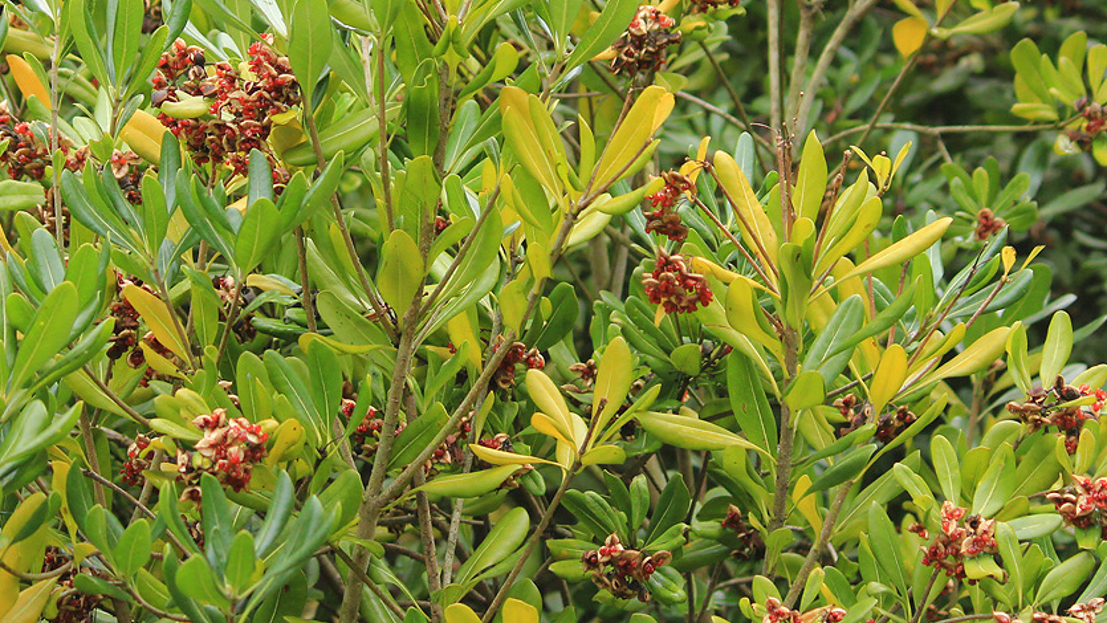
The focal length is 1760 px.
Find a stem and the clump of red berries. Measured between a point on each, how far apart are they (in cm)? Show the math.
Stem: at (530, 542), depth: about 90.9 cm
Clump of red berries: at (227, 104), depth: about 84.0 cm
Offset in the image plane: about 26.7 cm
Depth offset = 90.9 - 84.0 = 6.9 cm
Distance = sqrt(offset in the image plane^2 + depth offset^2) = sqrt(26.7^2 + 6.9^2) = 27.6 cm
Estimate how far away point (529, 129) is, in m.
0.817
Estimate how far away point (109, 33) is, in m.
0.914
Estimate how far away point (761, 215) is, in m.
0.888
